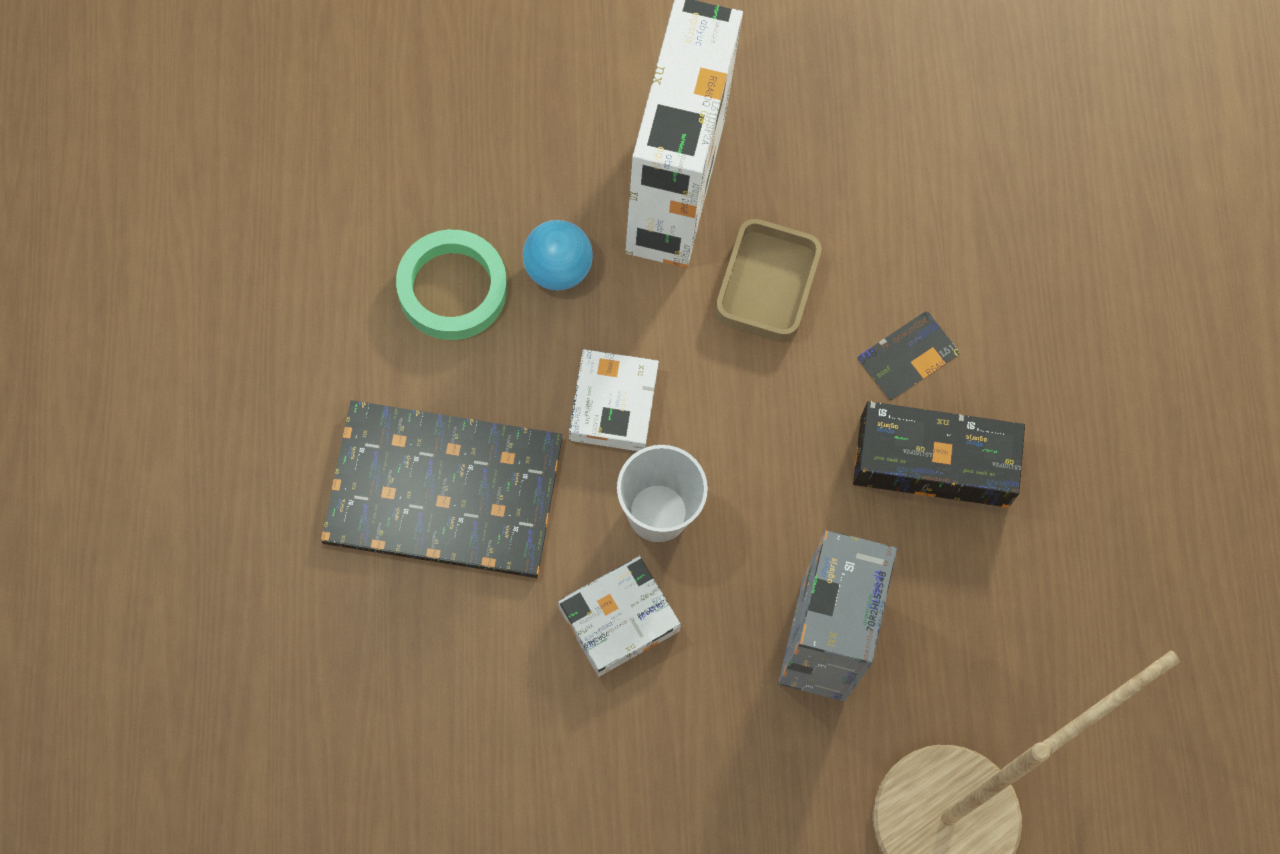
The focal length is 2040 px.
Find the depth of the tray. I need it in feet. Roughly is fine.
Answer: About 7 feet from the camera.
Please tell me the depth of the box at pixel [619, 616] as seen from the camera. I need it in feet. Roughly is fine.
Answer: Around 6 feet.
More than 0.52 feet wide: is that true of the tray?
Answer: No
